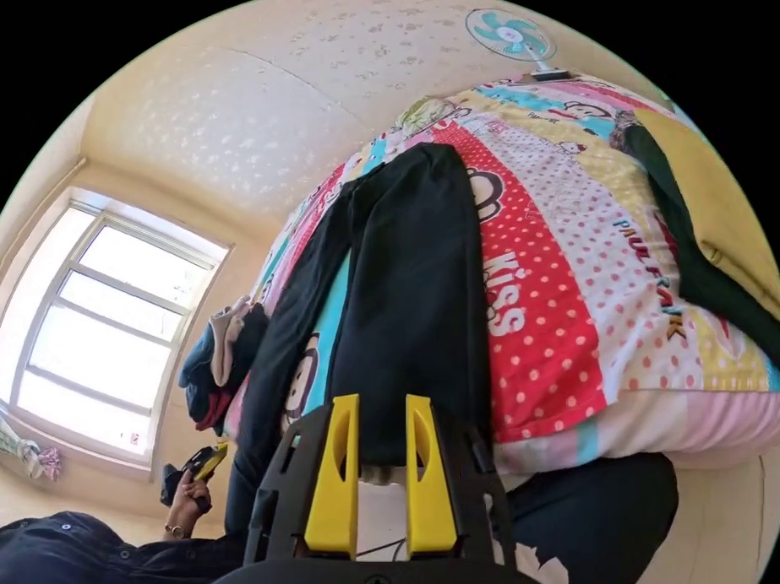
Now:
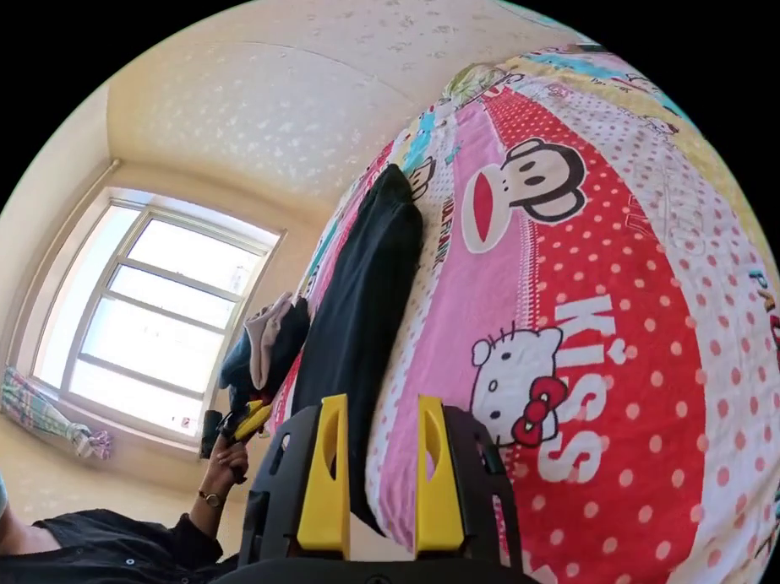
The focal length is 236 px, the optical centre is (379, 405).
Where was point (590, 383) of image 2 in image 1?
[501, 290]
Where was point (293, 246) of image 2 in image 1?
[240, 261]
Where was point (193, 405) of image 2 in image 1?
[142, 421]
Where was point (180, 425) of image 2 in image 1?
[129, 442]
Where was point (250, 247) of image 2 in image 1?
[198, 260]
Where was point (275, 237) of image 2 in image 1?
[224, 251]
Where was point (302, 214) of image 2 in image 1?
[251, 229]
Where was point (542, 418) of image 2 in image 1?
[478, 311]
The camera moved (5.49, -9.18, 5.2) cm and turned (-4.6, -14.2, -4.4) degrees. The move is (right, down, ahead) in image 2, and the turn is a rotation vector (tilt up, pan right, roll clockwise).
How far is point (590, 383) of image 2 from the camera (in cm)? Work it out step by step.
In image 1: (501, 290)
Lens distortion: too large to triangulate
Depth: about 8.2 cm
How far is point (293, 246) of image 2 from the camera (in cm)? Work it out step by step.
In image 1: (240, 261)
Lens distortion: too large to triangulate
Depth: about 142.0 cm
